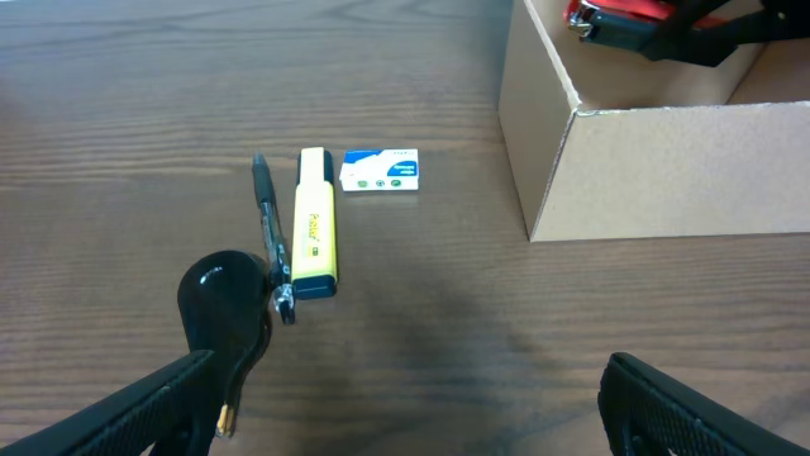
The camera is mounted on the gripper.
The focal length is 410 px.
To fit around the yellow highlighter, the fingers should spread 1 inch.
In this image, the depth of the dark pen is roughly 9 inches.
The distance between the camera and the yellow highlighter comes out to 10 inches.
